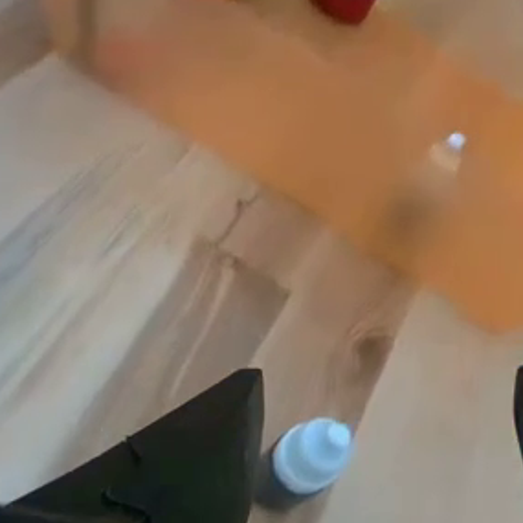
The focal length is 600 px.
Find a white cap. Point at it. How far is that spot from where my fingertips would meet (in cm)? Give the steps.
Where the fingertips would meet: pixel (394, 398), depth ≈ 11.0 cm
White cap: pixel (312, 450), depth ≈ 15.2 cm
Forward = object depth - fingertip depth = 15.2 - 11.0 = 4.2 cm
Right of the fingertips ≈ -1.7 cm
Down from the fingertips ≈ 2.1 cm
Total distance = √(forward² + right² + down²) = √(4.2² + (-1.7)² + 2.1²) = 5.0 cm
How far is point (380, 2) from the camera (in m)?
0.341
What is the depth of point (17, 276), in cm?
18.3
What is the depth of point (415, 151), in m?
0.200
